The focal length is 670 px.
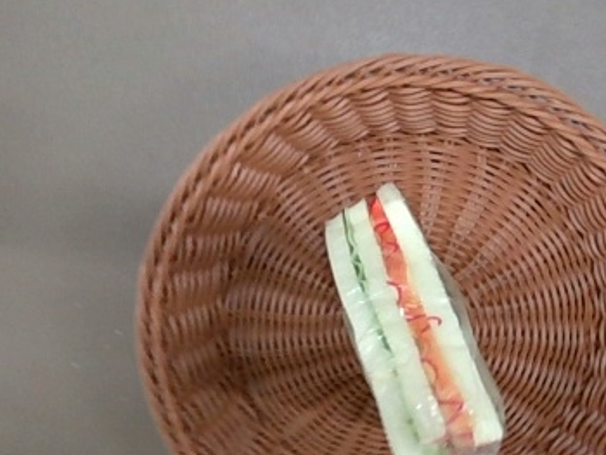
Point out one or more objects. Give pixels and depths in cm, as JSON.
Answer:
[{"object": "sandwich", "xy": [412, 345], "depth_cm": 29.8}]

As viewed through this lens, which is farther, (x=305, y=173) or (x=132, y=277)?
(x=132, y=277)

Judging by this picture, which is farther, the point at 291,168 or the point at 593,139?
the point at 291,168

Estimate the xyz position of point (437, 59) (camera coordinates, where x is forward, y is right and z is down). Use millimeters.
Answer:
(326, 65, -81)

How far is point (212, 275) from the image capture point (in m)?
0.390

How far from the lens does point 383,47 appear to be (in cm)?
38.4

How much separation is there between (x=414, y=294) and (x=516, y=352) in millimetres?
102

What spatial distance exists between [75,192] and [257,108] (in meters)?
0.141

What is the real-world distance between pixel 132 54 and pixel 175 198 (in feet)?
0.334

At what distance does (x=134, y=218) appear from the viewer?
415 mm

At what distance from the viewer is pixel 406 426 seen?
283mm

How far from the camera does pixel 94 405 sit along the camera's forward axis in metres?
0.435

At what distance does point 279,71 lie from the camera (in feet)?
1.289

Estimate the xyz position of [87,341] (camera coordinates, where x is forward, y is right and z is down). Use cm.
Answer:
(43.0, -13.2, 7.2)

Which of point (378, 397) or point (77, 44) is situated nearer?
point (378, 397)

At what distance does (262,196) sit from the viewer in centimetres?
38.5

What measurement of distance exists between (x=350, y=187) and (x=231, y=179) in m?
0.069

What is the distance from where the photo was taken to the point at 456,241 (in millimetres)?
370
